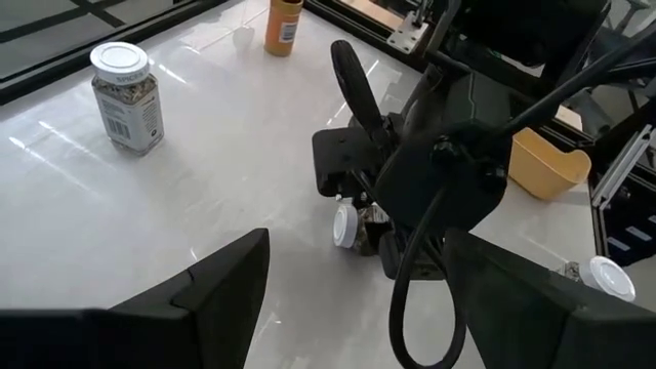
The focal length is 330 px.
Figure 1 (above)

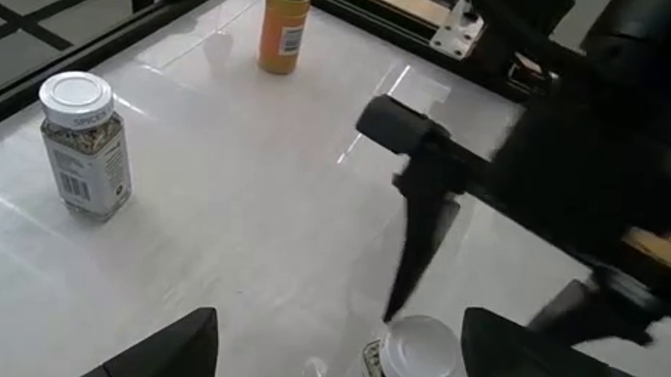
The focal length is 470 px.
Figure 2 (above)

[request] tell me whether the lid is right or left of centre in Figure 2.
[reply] left
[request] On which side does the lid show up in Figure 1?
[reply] left
